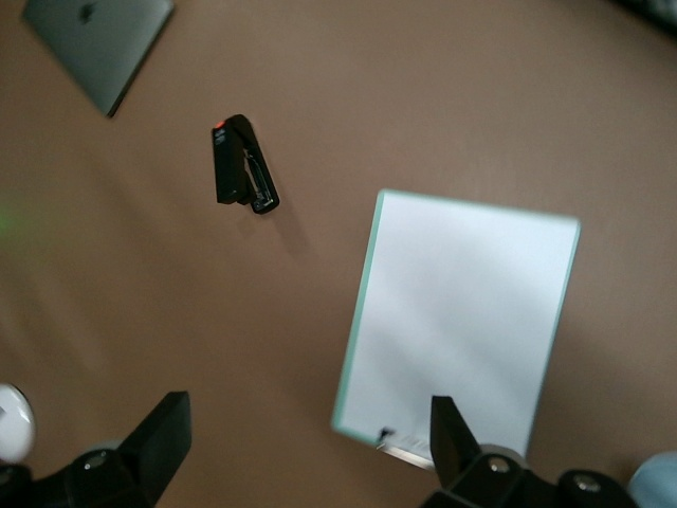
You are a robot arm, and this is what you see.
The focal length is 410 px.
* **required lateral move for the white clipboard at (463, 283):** right
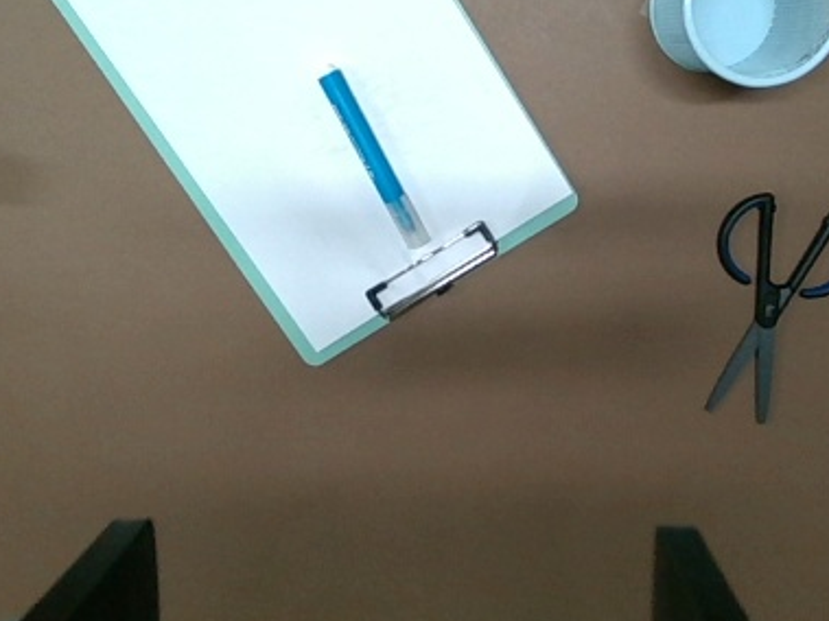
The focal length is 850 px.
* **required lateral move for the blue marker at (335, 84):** left
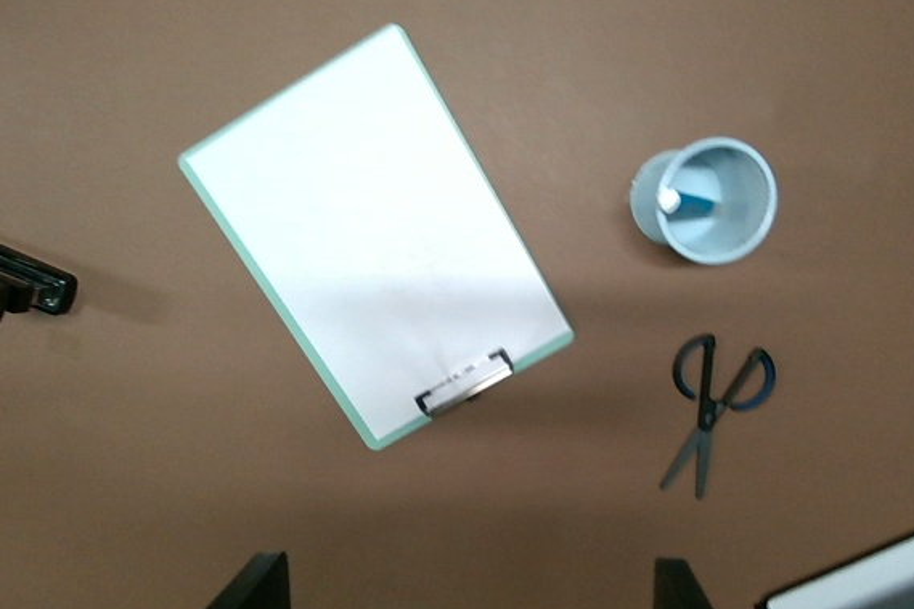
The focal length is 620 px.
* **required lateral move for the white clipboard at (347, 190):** left
